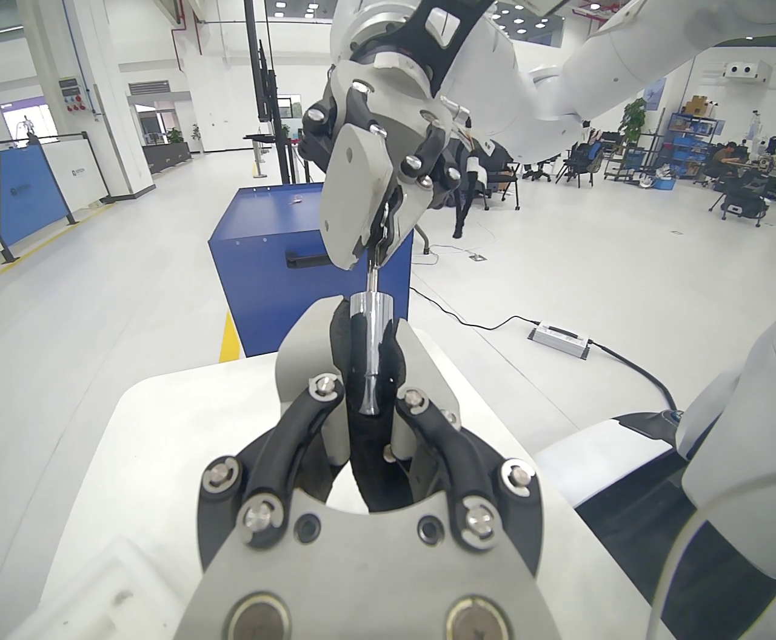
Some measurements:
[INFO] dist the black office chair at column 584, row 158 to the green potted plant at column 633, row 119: 115.5 centimetres
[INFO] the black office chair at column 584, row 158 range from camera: 498.8 centimetres
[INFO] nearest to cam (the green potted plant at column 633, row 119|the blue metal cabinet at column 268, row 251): The blue metal cabinet
